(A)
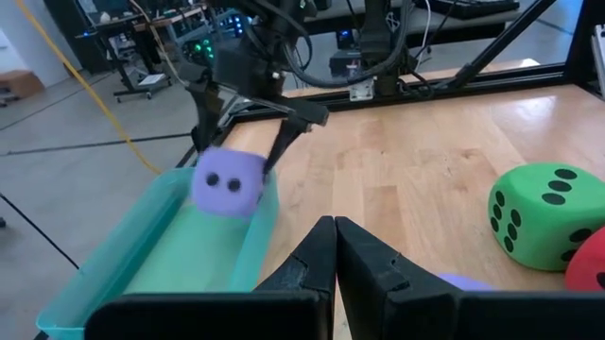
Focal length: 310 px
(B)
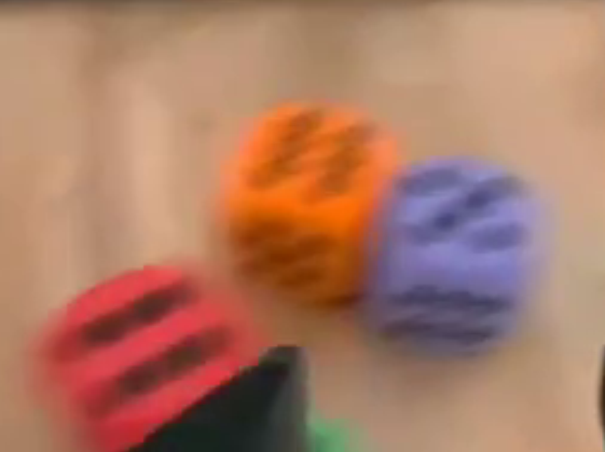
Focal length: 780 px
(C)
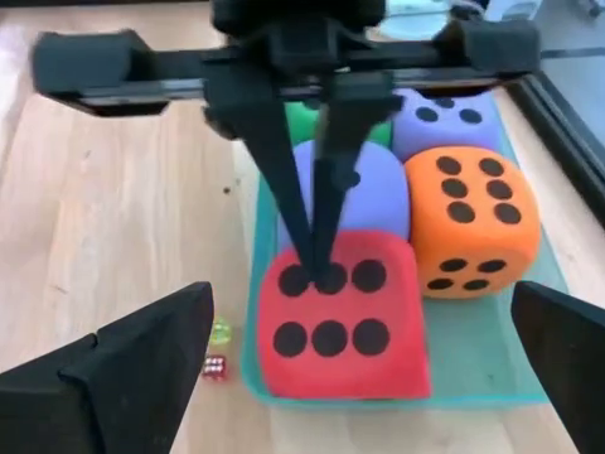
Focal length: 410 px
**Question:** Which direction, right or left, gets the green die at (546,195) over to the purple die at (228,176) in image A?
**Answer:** left

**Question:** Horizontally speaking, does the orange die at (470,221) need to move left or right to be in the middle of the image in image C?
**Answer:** left

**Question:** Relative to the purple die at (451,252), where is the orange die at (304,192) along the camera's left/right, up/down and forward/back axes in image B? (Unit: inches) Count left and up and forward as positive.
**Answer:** 2.9, 1.2, 0.5

